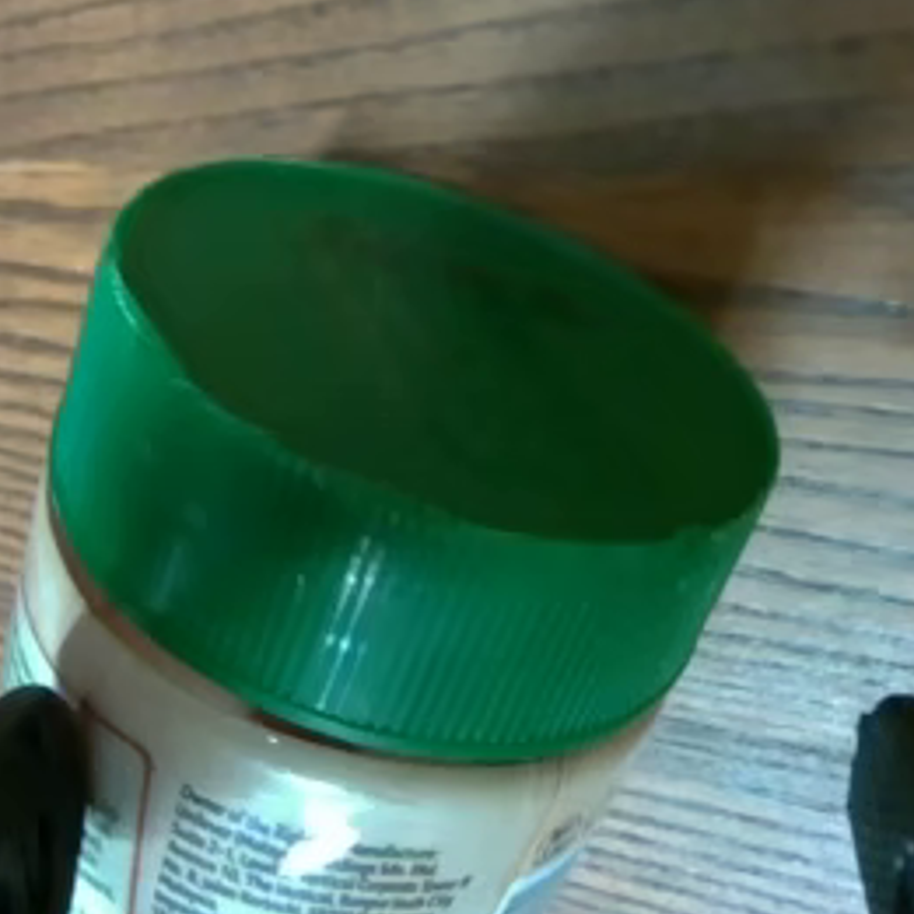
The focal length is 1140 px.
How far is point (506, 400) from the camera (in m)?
0.096
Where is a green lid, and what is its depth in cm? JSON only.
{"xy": [411, 442], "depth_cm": 8.5}
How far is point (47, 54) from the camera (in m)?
0.161
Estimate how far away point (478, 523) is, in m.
0.080
